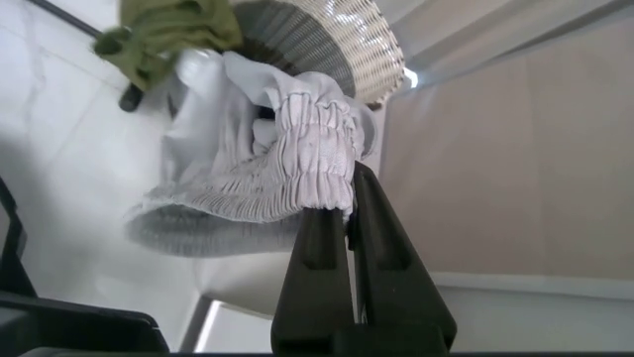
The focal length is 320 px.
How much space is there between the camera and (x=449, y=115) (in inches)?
48.36

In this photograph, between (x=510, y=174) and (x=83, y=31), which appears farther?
(x=510, y=174)

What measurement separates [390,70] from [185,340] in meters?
0.80

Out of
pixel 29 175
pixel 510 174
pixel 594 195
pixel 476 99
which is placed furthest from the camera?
pixel 476 99

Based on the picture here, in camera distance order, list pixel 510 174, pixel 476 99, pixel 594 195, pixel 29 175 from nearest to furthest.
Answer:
pixel 29 175, pixel 594 195, pixel 510 174, pixel 476 99

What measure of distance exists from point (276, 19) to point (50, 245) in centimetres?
69.4

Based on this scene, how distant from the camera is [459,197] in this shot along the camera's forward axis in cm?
104.8

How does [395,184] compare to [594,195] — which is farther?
[395,184]

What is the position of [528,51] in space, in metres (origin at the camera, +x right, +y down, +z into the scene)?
(0.780, -0.461, 1.139)

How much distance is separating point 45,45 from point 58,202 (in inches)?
13.79

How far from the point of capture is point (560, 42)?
106.1cm

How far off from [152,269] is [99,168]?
26.0 centimetres

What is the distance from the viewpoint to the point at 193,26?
419 millimetres

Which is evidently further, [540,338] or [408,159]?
[408,159]

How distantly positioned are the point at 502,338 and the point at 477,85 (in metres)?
0.88

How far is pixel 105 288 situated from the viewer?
685 mm

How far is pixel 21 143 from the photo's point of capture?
64.0 cm

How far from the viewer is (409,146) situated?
129.0 cm

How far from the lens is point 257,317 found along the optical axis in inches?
29.07

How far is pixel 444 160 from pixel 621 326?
64.4 centimetres

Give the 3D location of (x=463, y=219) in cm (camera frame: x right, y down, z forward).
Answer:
(47.4, 13.1, 100.5)

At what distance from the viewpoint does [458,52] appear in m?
1.37

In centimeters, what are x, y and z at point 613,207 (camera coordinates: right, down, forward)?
(72.2, 7.1, 75.3)
